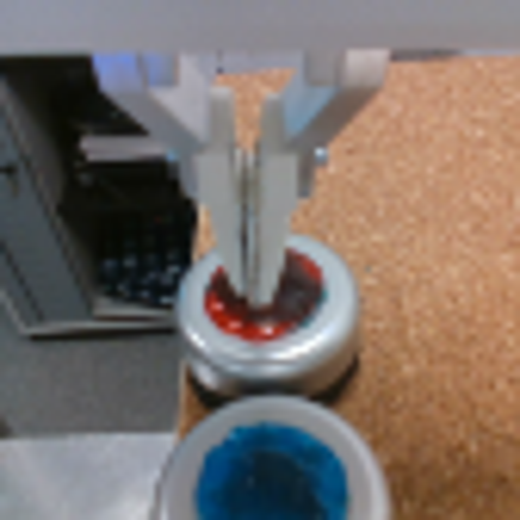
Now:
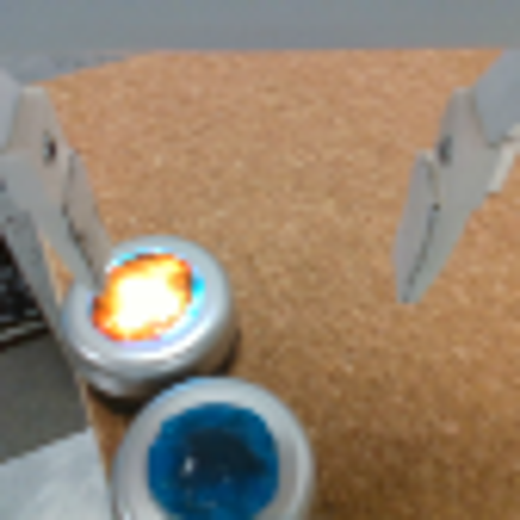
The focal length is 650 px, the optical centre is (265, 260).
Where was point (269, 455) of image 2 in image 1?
[337, 509]
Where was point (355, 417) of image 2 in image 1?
[465, 508]
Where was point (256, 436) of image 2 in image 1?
[330, 482]
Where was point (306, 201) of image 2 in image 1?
[481, 247]
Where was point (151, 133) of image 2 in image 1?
[336, 140]
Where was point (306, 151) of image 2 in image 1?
[498, 194]
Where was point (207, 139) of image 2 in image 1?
[391, 158]
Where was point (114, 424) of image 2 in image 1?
[198, 417]
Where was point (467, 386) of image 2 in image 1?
out of view
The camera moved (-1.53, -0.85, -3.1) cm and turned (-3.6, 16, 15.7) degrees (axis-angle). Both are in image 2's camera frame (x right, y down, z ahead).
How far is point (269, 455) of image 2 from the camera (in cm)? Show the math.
In image 1: (337, 509)
Lens distortion: small
Without the rotation = (337, 509) rotated by (3.6, -16, -15.7) degrees = (215, 459)
Parallax in x = 215 − 269 = -54 px
Pixels from centre = 215 − 265 = -50 px
Depth = (focal length × move right − pixels from centre × move ahead) / parallax = (650 × (-1.53) − (-50) × (-3.1)) / (-54) = (-994.5 − 155) / (-54) = -1149.5 / (-54) = 21.3 cm
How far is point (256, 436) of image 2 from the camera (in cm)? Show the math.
In image 1: (330, 482)
Lens distortion: small
Without the rotation = (330, 482) rotated by (3.6, -16, -15.7) degrees = (201, 437)
Parallax in x = 201 − 256 = -55 px
Pixels from centre = 201 − 265 = -64 px
Depth = (focal length × move right − pixels from centre × move ahead) / parallax = (650 × (-1.53) − (-64) × (-3.1)) / (-55) = (-994.5 − 198.4) / (-55) = -1192.9 / (-55) = 21.7 cm
